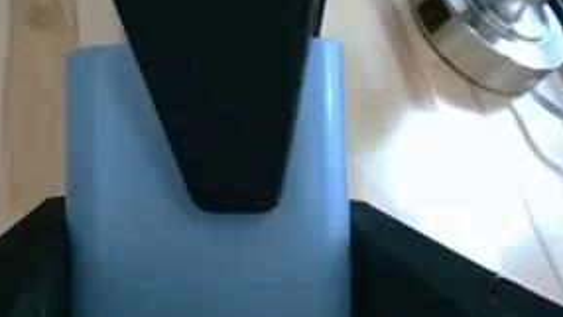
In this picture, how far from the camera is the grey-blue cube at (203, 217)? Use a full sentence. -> The grey-blue cube at (203, 217) has a depth from the camera of 0.090 m.
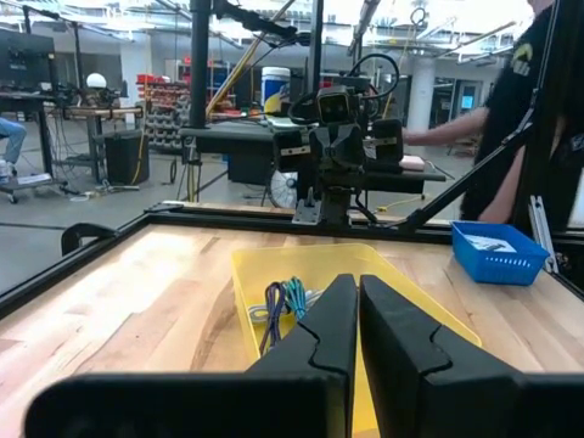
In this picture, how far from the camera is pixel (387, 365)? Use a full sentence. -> Pixel (387, 365) has a depth from the camera of 0.074 m.
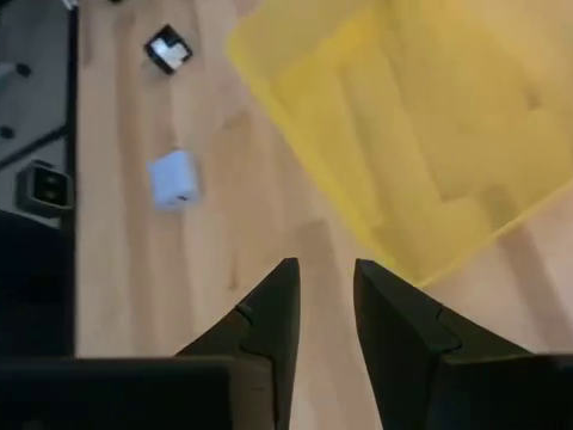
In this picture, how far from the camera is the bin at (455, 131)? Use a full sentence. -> The bin at (455, 131) has a depth from the camera of 0.286 m.
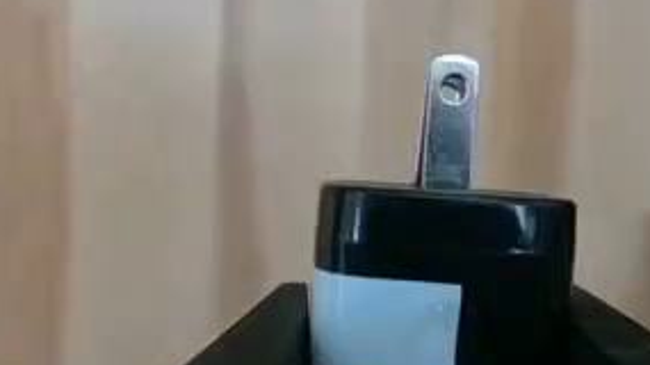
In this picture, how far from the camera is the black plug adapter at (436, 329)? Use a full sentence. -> The black plug adapter at (436, 329) has a depth from the camera of 0.087 m.
